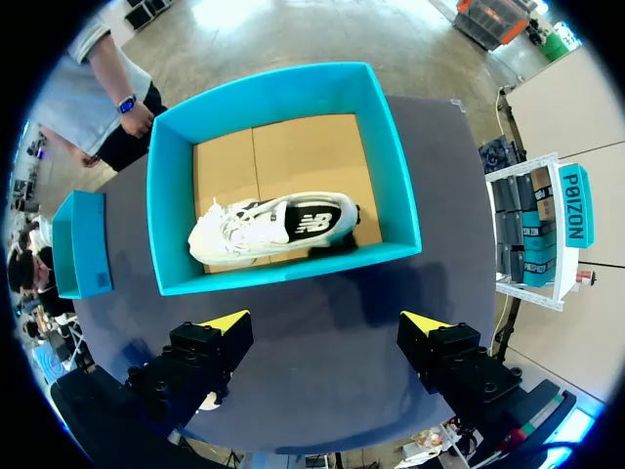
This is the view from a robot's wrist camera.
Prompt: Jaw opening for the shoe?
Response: 7.3 centimeters

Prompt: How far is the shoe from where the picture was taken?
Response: 27.1 centimeters

